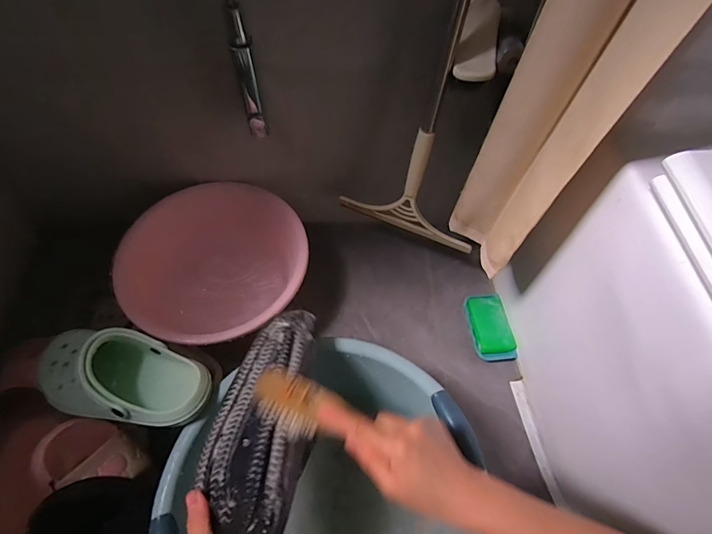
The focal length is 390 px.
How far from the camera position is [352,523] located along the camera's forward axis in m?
0.560

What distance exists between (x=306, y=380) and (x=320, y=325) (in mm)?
293

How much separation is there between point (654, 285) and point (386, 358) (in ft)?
1.008

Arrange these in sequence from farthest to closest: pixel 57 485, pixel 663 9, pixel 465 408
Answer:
pixel 465 408
pixel 57 485
pixel 663 9

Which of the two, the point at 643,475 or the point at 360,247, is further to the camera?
the point at 360,247

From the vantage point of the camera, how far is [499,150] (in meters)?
0.476

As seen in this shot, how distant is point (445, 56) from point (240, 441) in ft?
1.596

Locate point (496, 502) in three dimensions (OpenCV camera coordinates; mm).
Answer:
(126, 211, 343)

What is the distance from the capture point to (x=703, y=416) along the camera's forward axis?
12.95 inches

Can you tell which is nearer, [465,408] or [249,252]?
[465,408]

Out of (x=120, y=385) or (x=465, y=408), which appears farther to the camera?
(x=465, y=408)

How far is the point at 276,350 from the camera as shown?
47.9 centimetres

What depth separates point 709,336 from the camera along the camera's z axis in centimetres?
32.0

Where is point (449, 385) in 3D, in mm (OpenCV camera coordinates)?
(163, 206, 670)

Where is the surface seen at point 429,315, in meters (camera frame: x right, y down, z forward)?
(0.140, 0.093, 0.732)

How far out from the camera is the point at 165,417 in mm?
454

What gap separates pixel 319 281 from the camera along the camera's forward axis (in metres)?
0.750

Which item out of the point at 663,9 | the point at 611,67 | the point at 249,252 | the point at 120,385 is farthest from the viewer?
the point at 249,252

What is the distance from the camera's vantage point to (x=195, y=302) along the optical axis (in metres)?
0.699

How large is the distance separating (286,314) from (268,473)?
201mm

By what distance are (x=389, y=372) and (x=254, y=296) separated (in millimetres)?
327

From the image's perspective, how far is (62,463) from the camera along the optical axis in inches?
18.58

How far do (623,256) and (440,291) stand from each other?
366 millimetres
